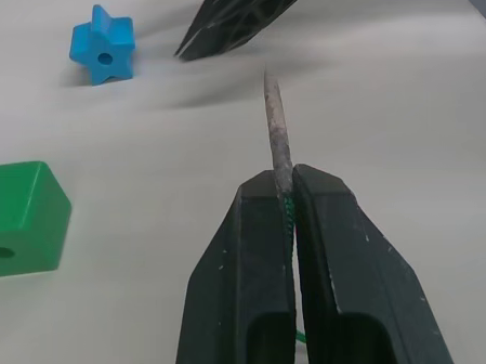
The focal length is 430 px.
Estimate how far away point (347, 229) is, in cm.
7.2
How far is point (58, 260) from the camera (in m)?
0.155
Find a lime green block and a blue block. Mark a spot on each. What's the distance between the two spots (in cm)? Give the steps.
Lime green block: pixel (5, 225), depth: about 13.6 cm
Blue block: pixel (102, 47), depth: about 21.5 cm
Difference across the image: about 7.5 cm
Depth difference = 21.5 - 13.6 = 7.9 cm
Distance = sqrt(difference across the image^2 + depth difference^2) = sqrt(7.5^2 + 7.9^2) = 10.9 cm
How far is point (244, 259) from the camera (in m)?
0.066
